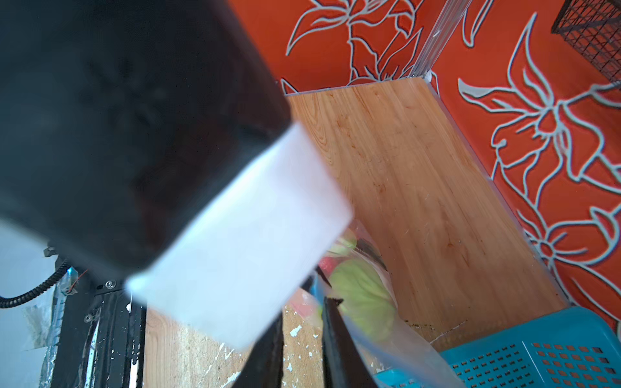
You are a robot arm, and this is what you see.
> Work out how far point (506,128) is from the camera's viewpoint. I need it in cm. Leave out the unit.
46.6
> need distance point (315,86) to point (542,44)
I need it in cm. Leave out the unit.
46.6
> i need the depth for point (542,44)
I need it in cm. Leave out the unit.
38.9
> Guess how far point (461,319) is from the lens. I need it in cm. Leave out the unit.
37.0
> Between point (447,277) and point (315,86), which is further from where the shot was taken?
point (315,86)
